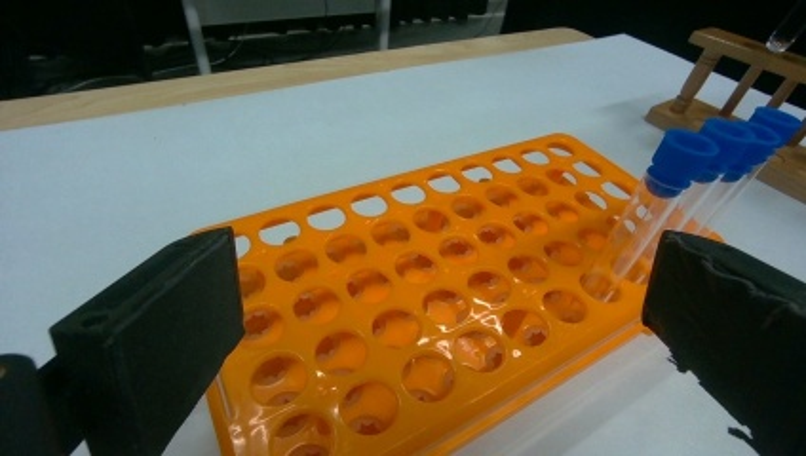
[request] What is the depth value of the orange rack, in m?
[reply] 0.161 m
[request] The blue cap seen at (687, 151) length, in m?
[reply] 0.022 m
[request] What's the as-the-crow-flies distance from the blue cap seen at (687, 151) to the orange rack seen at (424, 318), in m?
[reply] 0.105 m
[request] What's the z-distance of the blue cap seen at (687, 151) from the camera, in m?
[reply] 0.130 m
